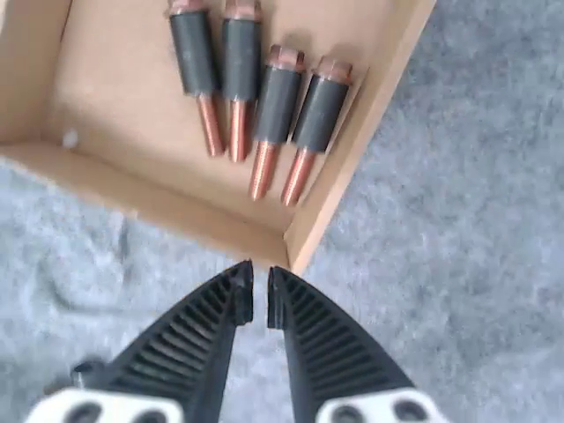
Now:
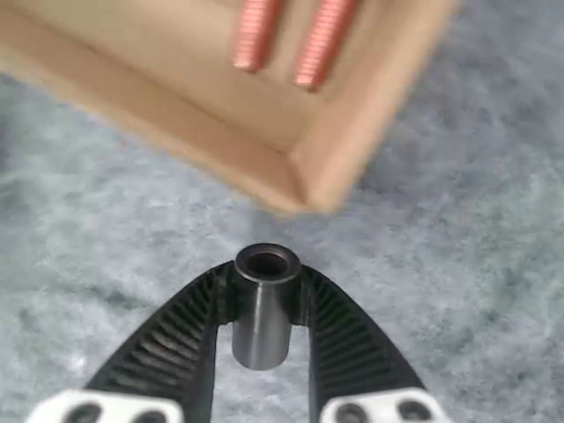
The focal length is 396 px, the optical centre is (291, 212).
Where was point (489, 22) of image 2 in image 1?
[388, 156]
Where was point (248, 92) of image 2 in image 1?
[258, 206]
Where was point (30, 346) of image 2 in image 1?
hidden
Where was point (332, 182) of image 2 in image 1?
[304, 265]
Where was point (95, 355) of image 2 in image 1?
hidden
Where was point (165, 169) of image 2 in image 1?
[214, 251]
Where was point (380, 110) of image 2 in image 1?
[322, 231]
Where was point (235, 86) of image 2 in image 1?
[250, 204]
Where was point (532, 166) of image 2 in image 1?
[425, 230]
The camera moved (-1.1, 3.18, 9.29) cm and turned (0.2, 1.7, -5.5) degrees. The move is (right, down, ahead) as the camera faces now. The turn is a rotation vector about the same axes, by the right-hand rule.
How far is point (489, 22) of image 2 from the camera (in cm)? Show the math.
Match in image 1: (388, 156)
Lens distortion: small
Without the rotation = (388, 156) rotated by (-0.2, -1.7, 5.5) degrees = (380, 167)
Shift in y = 167 - 22 = 145 px
Pixels from centre = 167 - 212 = -45 px
Depth = (focal length * move down - pixels from centre * move ahead) / shift = (396 * 3.18 - (-45) * 9.29) / 145 = (1259.28 - (-418.05)) / 145 = 1677.33 / 145 = 11.6 cm
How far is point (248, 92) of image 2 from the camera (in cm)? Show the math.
Match in image 1: (258, 206)
Lens distortion: small
Without the rotation = (258, 206) rotated by (-0.2, -1.7, 5.5) degrees = (247, 204)
Shift in y = 204 - 92 = 112 px
Pixels from centre = 204 - 212 = -8 px
Depth = (focal length * move down - pixels from centre * move ahead) / shift = (396 * 3.18 - (-8) * 9.29) / 112 = (1259.28 - (-74.32)) / 112 = 1333.6 / 112 = 11.9 cm
